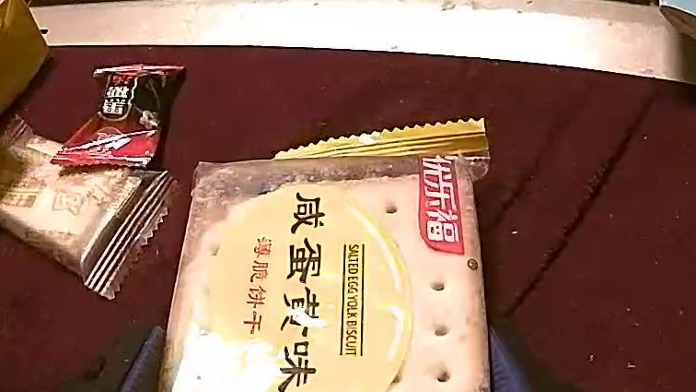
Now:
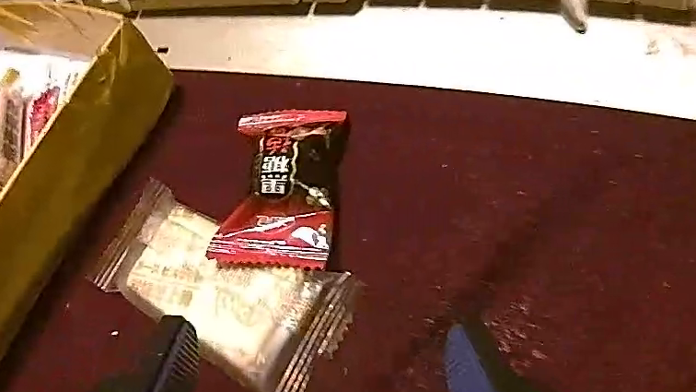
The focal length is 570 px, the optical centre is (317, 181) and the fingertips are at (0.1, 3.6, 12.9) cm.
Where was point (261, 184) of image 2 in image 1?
[103, 108]
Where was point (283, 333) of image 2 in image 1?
[105, 218]
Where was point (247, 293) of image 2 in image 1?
[80, 190]
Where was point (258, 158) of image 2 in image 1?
[104, 90]
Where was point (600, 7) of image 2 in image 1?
out of view
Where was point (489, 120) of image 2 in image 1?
[301, 62]
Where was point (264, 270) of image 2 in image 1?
[97, 173]
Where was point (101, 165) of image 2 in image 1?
out of view
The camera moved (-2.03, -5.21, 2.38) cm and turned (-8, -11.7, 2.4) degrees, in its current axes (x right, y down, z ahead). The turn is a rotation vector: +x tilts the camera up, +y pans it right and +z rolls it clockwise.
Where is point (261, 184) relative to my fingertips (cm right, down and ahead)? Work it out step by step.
Same point in image 1: (103, 108)
Lens distortion: small
Without the rotation = (103, 108) rotated by (8, 11.7, -2.4) degrees = (220, 38)
Disparity in y = 38 - 184 = -146 px
Pixels from centre = 38 - 181 = -143 px
Depth = (focal length * move down - pixels from centre * move ahead) / disparity = (570 * (-5.21) - (-143) * 2.38) / (-146) = (-2969.7 - (-340.34)) / (-146) = -2629.36 / (-146) = 18.0 cm
Right of the camera = (x - centre x) * depth / focal length = (261 - 317) * 18.0 / 570 = -1.8 cm
Down from the camera = (y - centre y) * depth / focal length = (184 - 181) * 18.0 / 570 = 0.1 cm
From the fingertips = (right, down, depth) - fingertips = (-1.8, 0.1, 18.0) - (0.1, 3.6, 12.9) = (-1.9, -3.5, 5.1) cm
Between the fingers? no
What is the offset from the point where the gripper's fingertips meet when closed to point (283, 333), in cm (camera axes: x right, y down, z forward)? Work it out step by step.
Same point in image 1: (105, 218)
Lens distortion: small
Without the rotation = (105, 218) rotated by (8, 11.7, -2.4) degrees = (230, 144)
Disparity in y = 144 - 333 = -189 px
Pixels from centre = 144 - 181 = -37 px
Depth = (focal length * move down - pixels from centre * move ahead) / disparity = (570 * (-5.21) - (-37) * 2.38) / (-189) = (-2969.7 - (-88.06)) / (-189) = -2881.64 / (-189) = 15.2 cm
Right of the camera = (x - centre x) * depth / focal length = (283 - 317) * 15.2 / 570 = -0.9 cm
Down from the camera = (y - centre y) * depth / focal length = (333 - 181) * 15.2 / 570 = 4.1 cm
From the fingertips = (right, down, depth) - fingertips = (-0.9, 4.1, 15.2) - (0.1, 3.6, 12.9) = (-1.0, 0.5, 2.3) cm
Between the fingers? no
